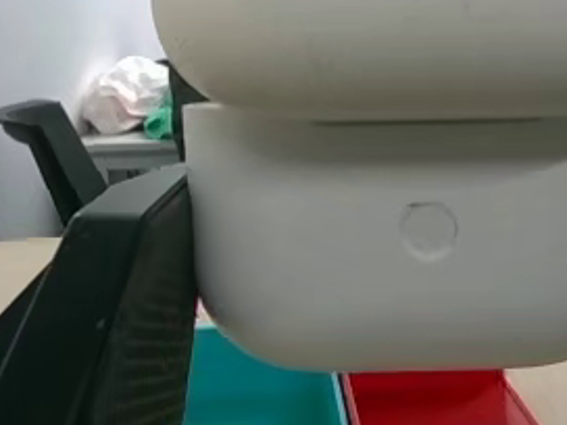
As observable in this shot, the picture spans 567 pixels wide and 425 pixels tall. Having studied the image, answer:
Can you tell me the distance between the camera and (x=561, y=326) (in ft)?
0.276

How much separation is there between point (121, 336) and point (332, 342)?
27 mm

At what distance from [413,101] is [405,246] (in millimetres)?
16

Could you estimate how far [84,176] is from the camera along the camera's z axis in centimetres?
98.1

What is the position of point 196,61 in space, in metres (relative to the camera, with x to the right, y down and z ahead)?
(-0.008, -0.014, 0.078)

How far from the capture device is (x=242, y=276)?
3.49 inches

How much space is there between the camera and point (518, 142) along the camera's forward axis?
82 millimetres

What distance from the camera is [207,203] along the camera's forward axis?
89mm

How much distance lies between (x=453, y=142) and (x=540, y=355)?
0.025 m

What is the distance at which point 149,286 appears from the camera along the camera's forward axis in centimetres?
7.8

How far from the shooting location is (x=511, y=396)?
1.177 ft

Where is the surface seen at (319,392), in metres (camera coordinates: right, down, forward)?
(0.016, 0.075, 0.352)

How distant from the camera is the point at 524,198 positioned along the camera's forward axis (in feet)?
0.270

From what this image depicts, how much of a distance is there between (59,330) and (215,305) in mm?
27

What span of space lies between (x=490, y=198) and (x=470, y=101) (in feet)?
0.039

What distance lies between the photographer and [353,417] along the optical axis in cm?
27.2

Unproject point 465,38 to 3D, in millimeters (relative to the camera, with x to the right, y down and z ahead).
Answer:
(16, -16, 72)
